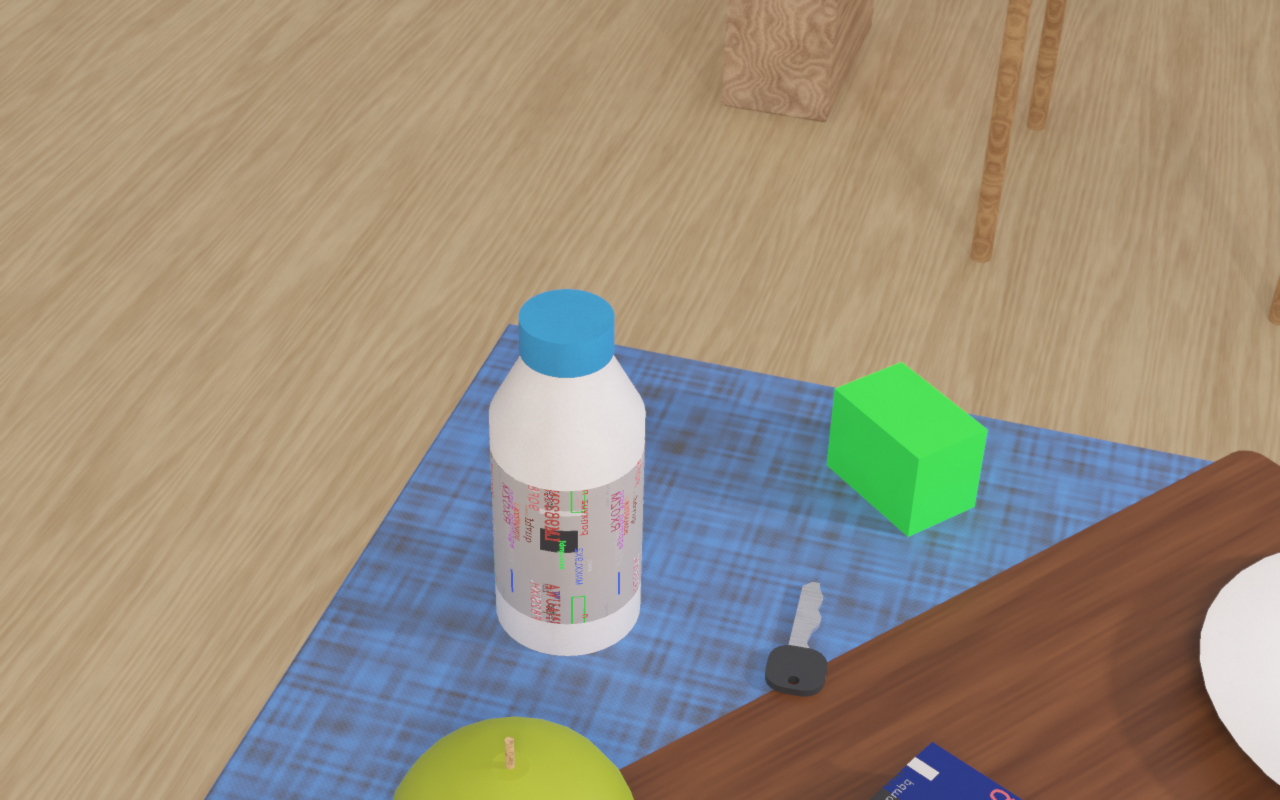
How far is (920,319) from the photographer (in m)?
2.307

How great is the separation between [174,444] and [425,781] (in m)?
1.644

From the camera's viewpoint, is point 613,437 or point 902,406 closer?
point 613,437

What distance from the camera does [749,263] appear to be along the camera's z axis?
2401 mm

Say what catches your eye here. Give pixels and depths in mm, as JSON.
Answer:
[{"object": "block", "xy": [905, 448], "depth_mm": 665}, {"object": "key", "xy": [798, 651], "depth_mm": 630}]

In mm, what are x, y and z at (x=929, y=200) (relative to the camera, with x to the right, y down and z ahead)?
(397, -273, 2535)

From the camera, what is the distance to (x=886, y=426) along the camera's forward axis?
67.5 cm

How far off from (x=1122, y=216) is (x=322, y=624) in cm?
204.7

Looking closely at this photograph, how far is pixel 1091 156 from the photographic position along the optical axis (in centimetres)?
264.0

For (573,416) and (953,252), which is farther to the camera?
(953,252)

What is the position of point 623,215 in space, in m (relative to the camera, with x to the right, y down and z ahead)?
(-0.022, -0.248, 2.489)

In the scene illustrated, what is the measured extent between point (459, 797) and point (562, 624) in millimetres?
131

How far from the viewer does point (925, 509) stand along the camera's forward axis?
68.0 cm

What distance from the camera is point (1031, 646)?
63.8 cm

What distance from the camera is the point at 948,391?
2.189 m

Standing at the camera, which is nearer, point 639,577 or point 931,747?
point 931,747

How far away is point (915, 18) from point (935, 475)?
7.956ft

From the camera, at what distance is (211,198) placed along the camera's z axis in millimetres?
2503
